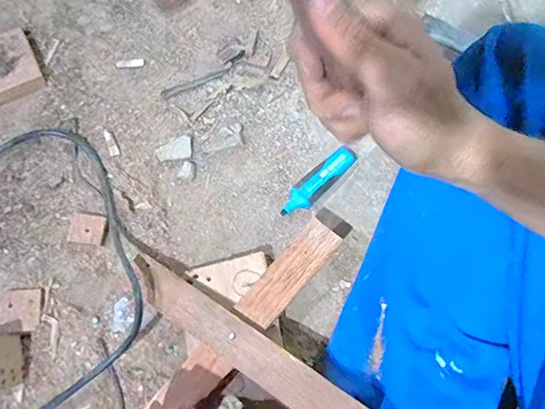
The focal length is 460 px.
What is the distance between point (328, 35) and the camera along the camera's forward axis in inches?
8.68

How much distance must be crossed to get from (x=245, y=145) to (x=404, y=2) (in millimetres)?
267

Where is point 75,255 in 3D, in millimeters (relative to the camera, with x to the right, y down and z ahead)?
(-201, 51, 467)

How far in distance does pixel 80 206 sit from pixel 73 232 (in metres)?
0.029

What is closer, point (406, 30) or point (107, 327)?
point (406, 30)

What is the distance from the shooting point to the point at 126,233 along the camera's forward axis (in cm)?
47.3

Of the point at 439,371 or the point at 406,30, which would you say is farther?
the point at 439,371

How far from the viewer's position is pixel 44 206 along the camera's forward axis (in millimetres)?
481

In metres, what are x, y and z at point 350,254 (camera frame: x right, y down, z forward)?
(0.080, 0.052, 0.483)

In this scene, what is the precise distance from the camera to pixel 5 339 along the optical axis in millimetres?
428

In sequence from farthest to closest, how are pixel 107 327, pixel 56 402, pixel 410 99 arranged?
1. pixel 107 327
2. pixel 56 402
3. pixel 410 99

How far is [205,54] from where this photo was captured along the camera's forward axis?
547 millimetres

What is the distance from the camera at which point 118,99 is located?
0.523m

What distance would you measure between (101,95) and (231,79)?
149mm

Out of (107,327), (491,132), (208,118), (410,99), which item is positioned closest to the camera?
(410,99)

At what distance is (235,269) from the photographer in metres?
0.453

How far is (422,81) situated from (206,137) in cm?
32.2

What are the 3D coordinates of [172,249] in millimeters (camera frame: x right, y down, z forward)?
(-103, 46, 474)

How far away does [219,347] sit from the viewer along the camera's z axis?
1.359 ft

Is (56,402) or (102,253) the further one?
(102,253)

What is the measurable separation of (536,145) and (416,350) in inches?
8.62

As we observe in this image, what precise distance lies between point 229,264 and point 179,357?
100mm

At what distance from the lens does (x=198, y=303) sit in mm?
426
